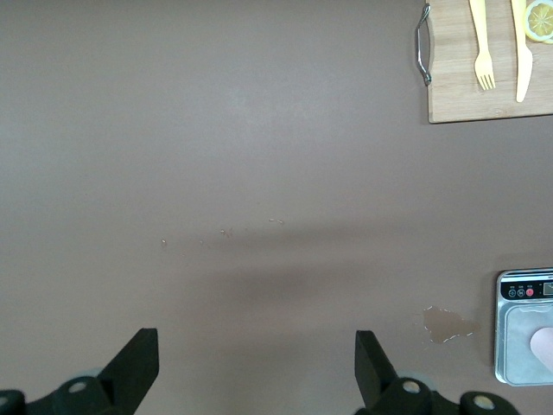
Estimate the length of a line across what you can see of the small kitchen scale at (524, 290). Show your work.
Actual span ~ 19.8 cm
Edge pixels: (524, 270), (524, 385)
Apparent span = 385 - 270 = 115 px
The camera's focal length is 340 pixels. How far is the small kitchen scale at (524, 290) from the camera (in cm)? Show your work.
Depth = focal length * actual span / apparent span = 340 * 19.8 / 115 = 58.5 cm
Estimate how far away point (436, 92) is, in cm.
52.9
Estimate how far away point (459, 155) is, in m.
0.547
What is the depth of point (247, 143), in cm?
54.7
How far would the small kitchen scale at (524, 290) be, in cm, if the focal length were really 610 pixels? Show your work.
Depth = focal length * actual span / apparent span = 610 * 19.8 / 115 = 105.0 cm
